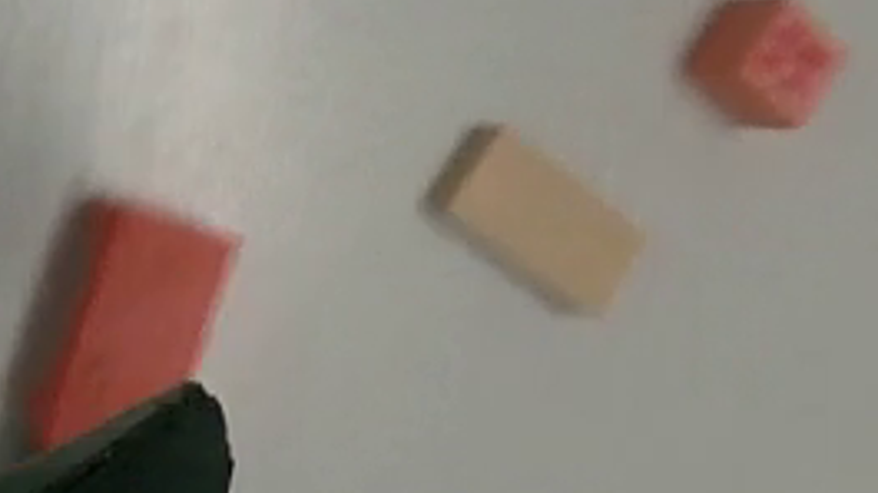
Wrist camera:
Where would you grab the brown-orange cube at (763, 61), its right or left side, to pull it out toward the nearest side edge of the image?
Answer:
right
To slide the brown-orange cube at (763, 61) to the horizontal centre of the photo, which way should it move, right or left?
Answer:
left
